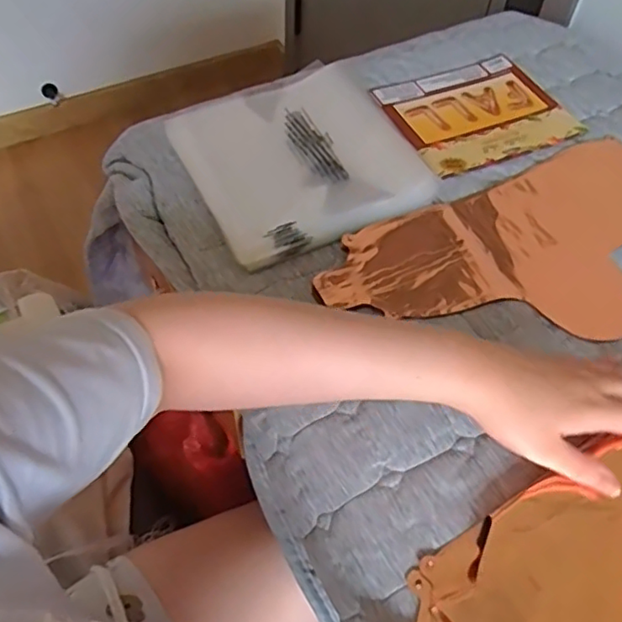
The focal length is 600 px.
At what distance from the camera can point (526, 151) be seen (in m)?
0.650

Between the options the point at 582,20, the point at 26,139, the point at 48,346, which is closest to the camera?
the point at 48,346

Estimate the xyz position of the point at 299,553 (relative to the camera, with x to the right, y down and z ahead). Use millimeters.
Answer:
(-10, 213, 524)

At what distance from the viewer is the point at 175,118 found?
629mm

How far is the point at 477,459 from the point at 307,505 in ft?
0.438

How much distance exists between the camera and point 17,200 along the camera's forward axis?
1574mm

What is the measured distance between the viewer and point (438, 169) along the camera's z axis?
626 millimetres

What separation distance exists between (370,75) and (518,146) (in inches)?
7.60

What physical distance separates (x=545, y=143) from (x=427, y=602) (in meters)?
0.497

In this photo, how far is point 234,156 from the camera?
1.991 ft

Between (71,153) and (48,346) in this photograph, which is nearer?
(48,346)

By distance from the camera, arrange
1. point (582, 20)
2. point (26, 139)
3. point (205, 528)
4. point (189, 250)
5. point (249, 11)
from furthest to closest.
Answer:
point (249, 11) > point (26, 139) > point (582, 20) > point (205, 528) > point (189, 250)

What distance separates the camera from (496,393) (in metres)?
0.411

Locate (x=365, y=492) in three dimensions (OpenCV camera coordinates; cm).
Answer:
(3.9, 13.1, 43.2)

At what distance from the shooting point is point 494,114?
687 mm

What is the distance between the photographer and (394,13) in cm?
201.5

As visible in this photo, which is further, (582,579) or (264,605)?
(264,605)

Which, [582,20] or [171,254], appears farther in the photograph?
[582,20]

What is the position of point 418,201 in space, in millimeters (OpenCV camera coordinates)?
(105, -108, 586)

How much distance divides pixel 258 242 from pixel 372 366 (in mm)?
188

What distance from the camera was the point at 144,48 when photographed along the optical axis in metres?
1.724

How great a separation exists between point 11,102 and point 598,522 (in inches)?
68.36

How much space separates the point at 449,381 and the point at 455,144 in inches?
13.36
